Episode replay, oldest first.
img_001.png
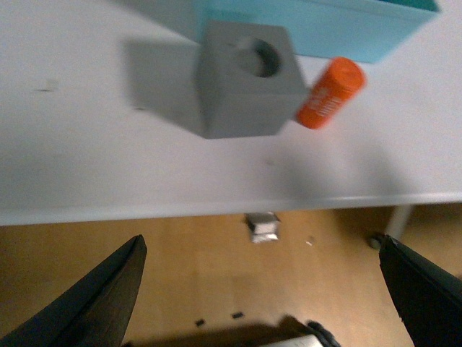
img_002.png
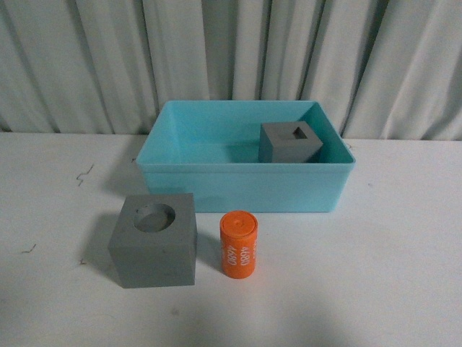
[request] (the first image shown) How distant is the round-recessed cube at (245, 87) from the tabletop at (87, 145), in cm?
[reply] approx 16.3 centimeters
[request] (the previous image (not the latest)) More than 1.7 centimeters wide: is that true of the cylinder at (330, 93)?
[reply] Yes
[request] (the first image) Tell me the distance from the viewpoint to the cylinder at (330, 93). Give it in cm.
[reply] 30.8 centimeters, roughly.
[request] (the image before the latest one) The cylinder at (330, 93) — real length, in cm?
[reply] It comes to about 8.7 centimeters.
